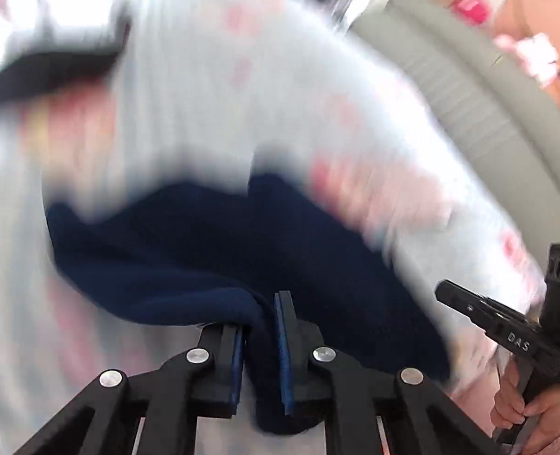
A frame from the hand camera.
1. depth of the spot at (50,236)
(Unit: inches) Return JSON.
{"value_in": 5.0}
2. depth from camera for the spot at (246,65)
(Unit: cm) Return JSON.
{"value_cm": 40.2}
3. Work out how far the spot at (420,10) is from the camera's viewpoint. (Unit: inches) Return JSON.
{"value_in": 37.3}
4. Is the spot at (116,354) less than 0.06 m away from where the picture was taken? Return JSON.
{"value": false}
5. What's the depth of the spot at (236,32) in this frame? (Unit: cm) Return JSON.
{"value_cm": 47.8}
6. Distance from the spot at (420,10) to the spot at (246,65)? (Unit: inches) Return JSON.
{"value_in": 47.1}
